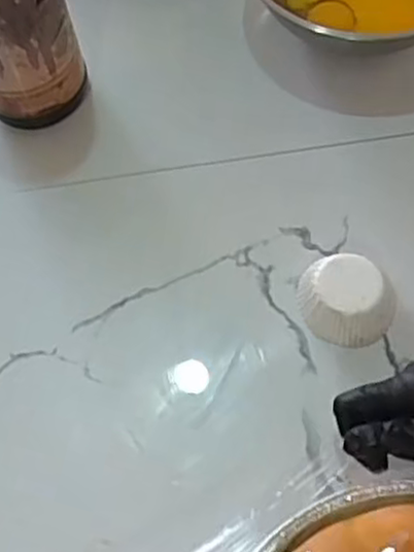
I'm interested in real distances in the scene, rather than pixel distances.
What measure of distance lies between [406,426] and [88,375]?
19.6cm

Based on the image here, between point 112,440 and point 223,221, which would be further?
point 223,221

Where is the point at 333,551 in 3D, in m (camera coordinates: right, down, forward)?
(0.063, 0.138, 0.387)

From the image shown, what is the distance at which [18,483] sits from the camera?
1.481 feet

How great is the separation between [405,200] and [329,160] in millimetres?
60

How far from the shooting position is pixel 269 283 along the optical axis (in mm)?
490

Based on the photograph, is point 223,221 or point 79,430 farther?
point 223,221

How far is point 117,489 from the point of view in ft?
1.449

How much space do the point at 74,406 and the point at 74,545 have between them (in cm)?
7.9

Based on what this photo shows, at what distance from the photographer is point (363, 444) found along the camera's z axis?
0.402 meters

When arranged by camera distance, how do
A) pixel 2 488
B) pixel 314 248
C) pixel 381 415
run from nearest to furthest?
pixel 381 415 → pixel 2 488 → pixel 314 248

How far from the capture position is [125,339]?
1.564ft

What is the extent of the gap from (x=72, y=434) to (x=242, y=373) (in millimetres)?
112

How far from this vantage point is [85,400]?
464mm

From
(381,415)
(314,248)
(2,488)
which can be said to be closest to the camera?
(381,415)

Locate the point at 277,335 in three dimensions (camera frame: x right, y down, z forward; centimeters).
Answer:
(4.5, 3.7, 47.5)

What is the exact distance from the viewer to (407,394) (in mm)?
395

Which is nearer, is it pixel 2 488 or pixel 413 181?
pixel 2 488

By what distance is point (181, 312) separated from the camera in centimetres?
48.2

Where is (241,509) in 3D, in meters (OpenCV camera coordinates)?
(0.019, 0.132, 0.432)

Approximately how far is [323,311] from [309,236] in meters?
0.067

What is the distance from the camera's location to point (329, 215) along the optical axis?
50.6cm

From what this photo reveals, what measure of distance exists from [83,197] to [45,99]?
0.251ft
